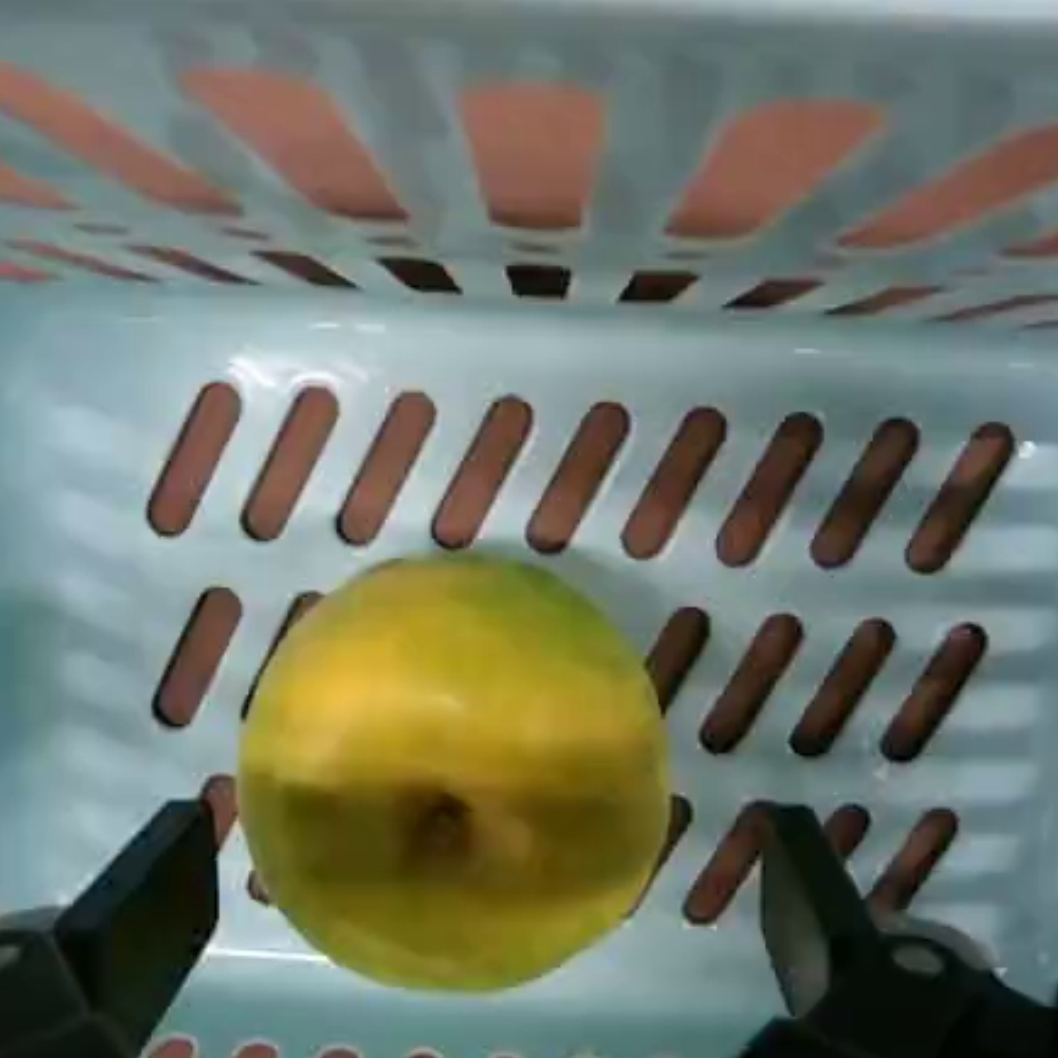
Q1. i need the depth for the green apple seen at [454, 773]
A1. It's roughly 0.158 m from the lens.

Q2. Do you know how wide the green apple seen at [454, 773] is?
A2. Best guess: 0.077 m.

